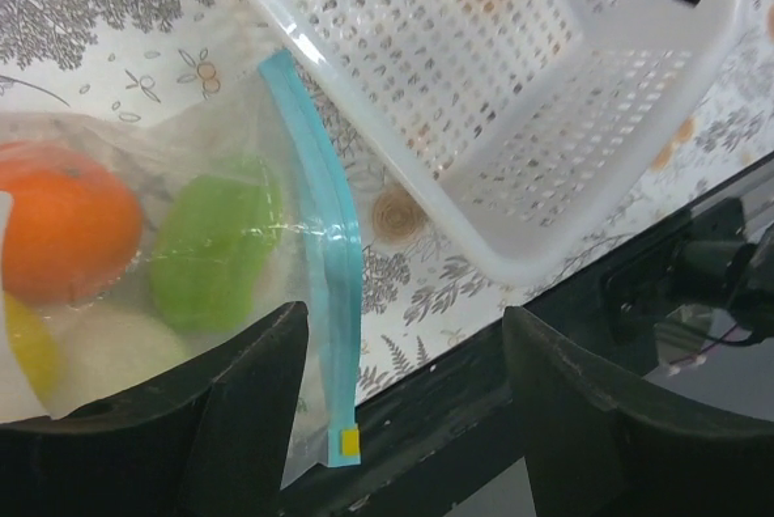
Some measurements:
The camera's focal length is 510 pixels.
If a hand at the photo's centre reaches for the bag near (x=152, y=241), does it go left or right?
A: left
B: right
A
Should a person facing the camera turn left to look at the bag near (x=152, y=241)?
A: yes
B: no
B
